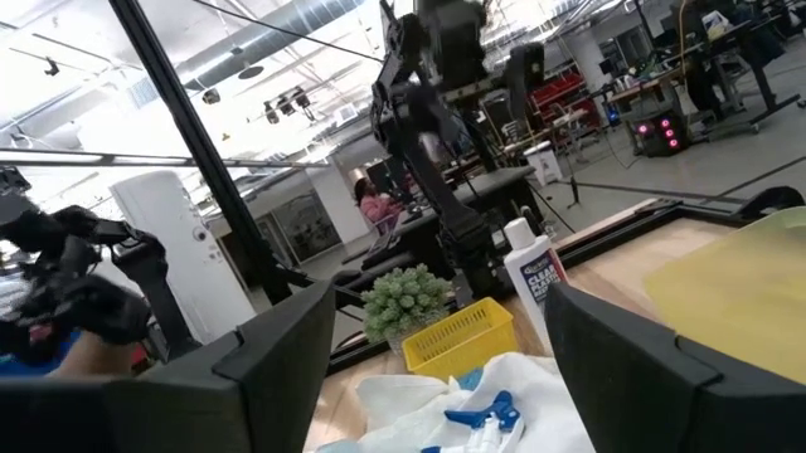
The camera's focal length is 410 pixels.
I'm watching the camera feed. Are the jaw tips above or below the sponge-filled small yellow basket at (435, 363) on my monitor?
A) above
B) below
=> A
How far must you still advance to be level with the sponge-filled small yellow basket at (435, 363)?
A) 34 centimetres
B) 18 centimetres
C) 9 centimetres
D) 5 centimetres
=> A
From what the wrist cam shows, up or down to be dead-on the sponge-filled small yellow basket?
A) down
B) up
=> A
